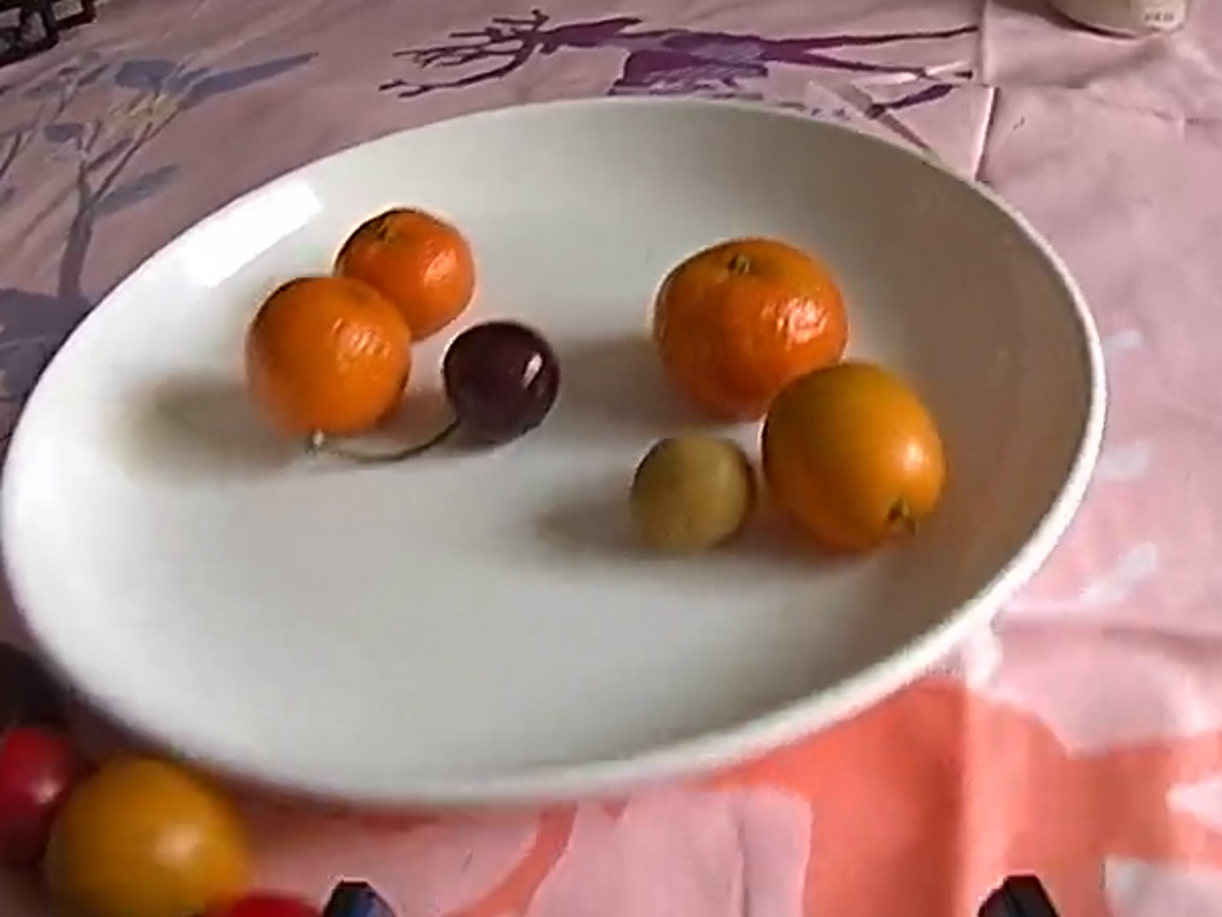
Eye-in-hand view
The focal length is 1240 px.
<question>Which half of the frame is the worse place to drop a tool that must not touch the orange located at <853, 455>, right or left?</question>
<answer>right</answer>
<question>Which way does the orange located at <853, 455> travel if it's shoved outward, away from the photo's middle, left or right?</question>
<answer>right</answer>
